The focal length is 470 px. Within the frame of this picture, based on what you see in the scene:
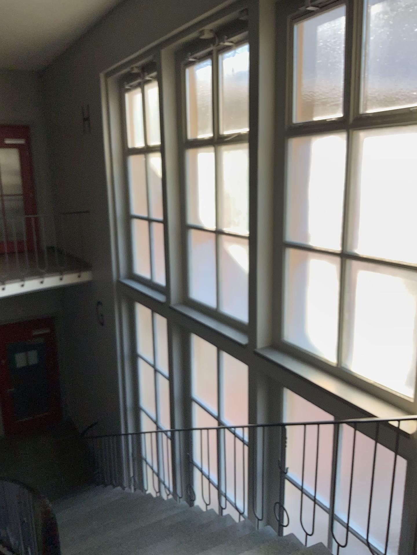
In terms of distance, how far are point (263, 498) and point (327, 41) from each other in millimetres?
3828

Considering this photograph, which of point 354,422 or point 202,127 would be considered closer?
point 354,422

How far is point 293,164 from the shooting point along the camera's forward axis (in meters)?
3.72

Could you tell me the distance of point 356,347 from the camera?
10.5 ft

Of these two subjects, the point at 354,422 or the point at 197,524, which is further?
the point at 197,524

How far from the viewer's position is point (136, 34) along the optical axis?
196 inches

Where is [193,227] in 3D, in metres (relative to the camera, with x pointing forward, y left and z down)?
(4.91, 0.17, -0.50)

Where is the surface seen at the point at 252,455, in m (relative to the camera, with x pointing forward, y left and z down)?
(4.35, -0.39, 1.66)

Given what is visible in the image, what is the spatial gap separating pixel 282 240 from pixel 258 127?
0.90 metres

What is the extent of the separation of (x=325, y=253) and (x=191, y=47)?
8.03ft

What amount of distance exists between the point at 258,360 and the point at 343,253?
127 cm

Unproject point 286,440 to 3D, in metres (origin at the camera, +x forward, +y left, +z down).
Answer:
(4.03, -0.66, 1.41)

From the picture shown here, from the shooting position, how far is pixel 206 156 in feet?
15.4

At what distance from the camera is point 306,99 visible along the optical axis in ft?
11.9

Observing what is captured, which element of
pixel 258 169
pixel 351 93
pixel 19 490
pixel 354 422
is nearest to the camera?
pixel 351 93

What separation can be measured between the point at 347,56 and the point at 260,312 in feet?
6.61

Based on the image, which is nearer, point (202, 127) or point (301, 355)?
point (301, 355)

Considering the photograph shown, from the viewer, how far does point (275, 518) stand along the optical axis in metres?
4.18

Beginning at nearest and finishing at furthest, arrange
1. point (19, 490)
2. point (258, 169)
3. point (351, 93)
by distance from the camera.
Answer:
point (351, 93), point (258, 169), point (19, 490)

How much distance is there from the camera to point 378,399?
3.05 metres

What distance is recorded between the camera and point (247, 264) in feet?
13.0

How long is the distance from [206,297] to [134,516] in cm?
237

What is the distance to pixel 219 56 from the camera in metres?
4.26
